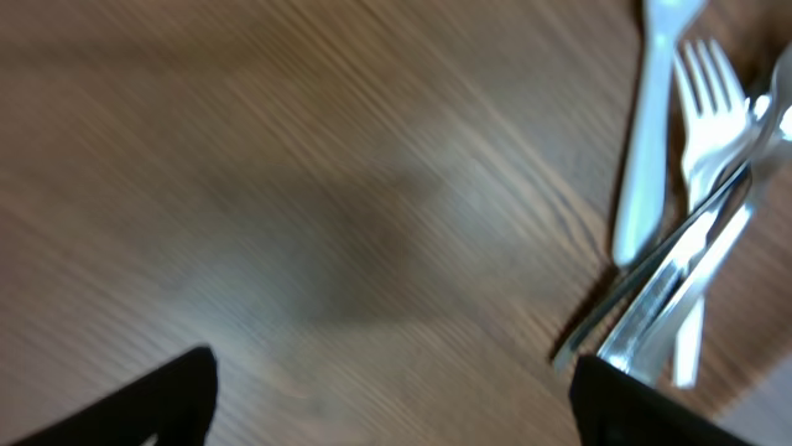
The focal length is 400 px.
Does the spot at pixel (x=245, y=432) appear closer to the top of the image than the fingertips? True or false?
False.

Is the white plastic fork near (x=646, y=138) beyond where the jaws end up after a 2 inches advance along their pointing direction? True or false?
True

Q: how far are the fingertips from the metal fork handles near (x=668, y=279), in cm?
The gap from the gripper tips to the metal fork handles near (x=668, y=279) is around 16.5 centimetres.

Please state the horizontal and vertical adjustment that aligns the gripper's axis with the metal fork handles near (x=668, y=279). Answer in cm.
In the gripper's frame, pointing the fingers straight at the metal fork handles near (x=668, y=279) calls for a shift of 13.2 centimetres right and 3.7 centimetres down.

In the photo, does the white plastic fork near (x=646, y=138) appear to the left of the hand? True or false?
False

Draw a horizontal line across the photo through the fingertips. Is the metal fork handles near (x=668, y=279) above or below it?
The metal fork handles near (x=668, y=279) appears above the fingertips in the photo.

